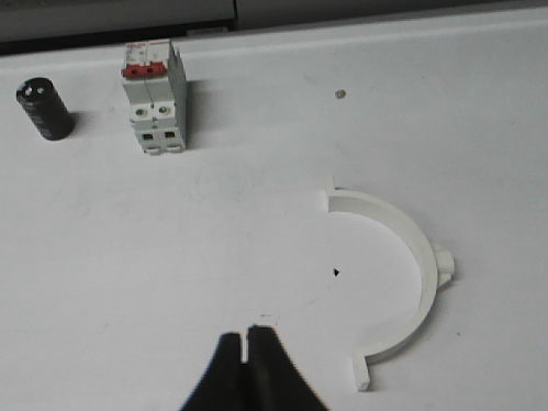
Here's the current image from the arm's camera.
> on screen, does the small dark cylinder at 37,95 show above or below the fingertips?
above
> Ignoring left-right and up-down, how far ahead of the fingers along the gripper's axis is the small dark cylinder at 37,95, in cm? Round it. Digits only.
33
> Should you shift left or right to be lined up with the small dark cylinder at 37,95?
left
